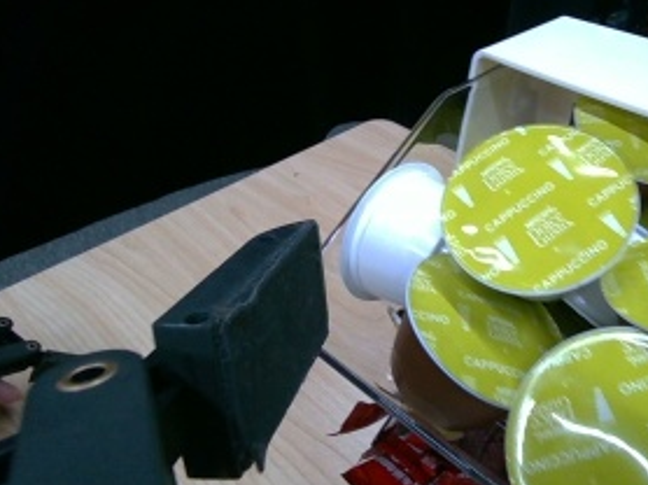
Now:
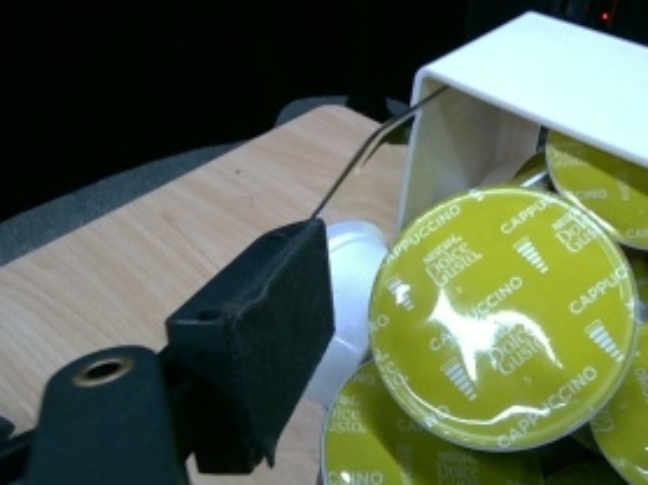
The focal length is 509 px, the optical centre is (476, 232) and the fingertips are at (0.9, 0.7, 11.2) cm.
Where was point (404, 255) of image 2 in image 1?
[467, 171]
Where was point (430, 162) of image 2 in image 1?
[480, 128]
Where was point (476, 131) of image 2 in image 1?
[518, 107]
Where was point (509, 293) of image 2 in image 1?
[544, 193]
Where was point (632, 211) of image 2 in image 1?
[641, 156]
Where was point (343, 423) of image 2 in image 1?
[420, 285]
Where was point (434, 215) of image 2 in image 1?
[489, 144]
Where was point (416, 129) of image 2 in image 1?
[472, 97]
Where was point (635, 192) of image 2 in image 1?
[643, 143]
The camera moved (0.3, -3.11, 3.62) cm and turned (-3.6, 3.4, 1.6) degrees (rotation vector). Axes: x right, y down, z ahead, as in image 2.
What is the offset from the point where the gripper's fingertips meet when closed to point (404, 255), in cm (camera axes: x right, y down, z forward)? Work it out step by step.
Same point in image 1: (467, 171)
Lens distortion: small
With the camera's turn undone = (467, 171) rotated by (3.6, -3.4, -1.6) degrees = (434, 139)
Shift in y = 139 - 255 = -116 px
Pixels from centre = 139 - 232 = -93 px
Depth = (focal length × move down - pixels from centre × move ahead) / shift = (509 × (-3.11) - (-93) × 3.62) / (-116) = (-1582.99 - (-336.66)) / (-116) = -1246.33 / (-116) = 10.7 cm
Right of the camera = (x - centre x) × depth / focal length = (404 - 476) × 10.7 / 509 = -1.5 cm
Down from the camera = (y - centre y) × depth / focal length = (255 - 232) × 10.7 / 509 = 0.5 cm
From the fingertips = (right, down, depth) - fingertips = (-1.5, 0.5, 10.7) - (0.9, 0.7, 11.2) = (-2.4, -0.2, -0.5) cm
Between the fingers? maybe
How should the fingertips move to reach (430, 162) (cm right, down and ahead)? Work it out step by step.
Same point in image 1: (480, 128)
Lens distortion: small
With the camera's turn undone = (480, 128) rotated by (3.6, -3.4, -1.6) degrees = (446, 94)
Shift in y = 94 - 162 = -68 px
Pixels from centre = 94 - 232 = -138 px
Depth = (focal length × move down - pixels from centre × move ahead) / shift = (509 × (-3.11) - (-138) × 3.62) / (-68) = (-1582.99 - (-499.56)) / (-68) = -1083.43 / (-68) = 15.9 cm
Right of the camera = (x - centre x) × depth / focal length = (430 - 476) × 15.9 / 509 = -1.4 cm
Down from the camera = (y - centre y) × depth / focal length = (162 - 232) × 15.9 / 509 = -2.2 cm
From the fingertips = (right, down, depth) - fingertips = (-1.4, -2.2, 15.9) - (0.9, 0.7, 11.2) = (-2.3, -2.9, 4.7) cm
Between the fingers? no
